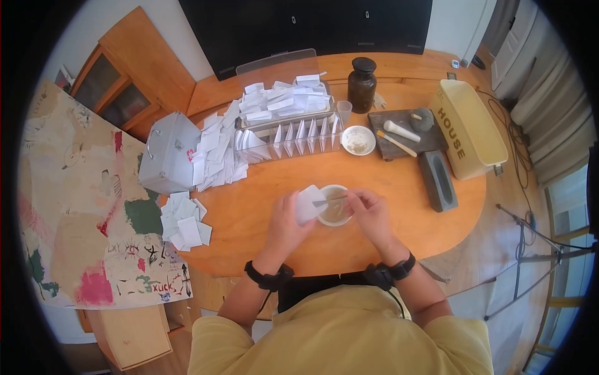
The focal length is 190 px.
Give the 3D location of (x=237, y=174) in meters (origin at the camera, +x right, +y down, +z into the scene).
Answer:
(-0.207, -0.045, 0.530)

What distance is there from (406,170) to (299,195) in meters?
0.310

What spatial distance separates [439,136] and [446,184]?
0.161 m

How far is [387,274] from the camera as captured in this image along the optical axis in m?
0.334

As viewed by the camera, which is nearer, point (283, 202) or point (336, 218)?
point (283, 202)

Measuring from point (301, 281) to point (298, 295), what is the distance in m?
0.066

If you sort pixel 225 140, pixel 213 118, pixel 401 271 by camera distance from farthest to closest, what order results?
pixel 213 118 → pixel 225 140 → pixel 401 271

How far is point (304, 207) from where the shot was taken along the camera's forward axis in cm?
39.8

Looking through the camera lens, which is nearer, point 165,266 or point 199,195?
point 199,195

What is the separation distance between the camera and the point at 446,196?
40.4 cm

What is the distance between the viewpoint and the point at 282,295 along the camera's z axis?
0.610m

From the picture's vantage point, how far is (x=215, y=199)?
0.530 metres

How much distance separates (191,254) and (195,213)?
0.420 feet

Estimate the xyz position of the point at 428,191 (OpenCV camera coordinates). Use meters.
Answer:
(0.327, 0.004, 0.456)

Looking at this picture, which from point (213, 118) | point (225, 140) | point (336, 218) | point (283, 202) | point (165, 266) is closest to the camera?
point (283, 202)

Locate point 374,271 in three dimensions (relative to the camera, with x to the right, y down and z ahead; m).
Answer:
(0.128, 0.160, 0.339)

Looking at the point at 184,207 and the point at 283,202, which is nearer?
the point at 283,202

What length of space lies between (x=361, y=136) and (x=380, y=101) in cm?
16.0

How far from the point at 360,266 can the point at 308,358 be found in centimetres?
29.0

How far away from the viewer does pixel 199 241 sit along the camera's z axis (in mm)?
496

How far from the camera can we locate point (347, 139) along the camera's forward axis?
523mm

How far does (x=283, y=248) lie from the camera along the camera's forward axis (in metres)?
0.355

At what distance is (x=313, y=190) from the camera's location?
0.400m
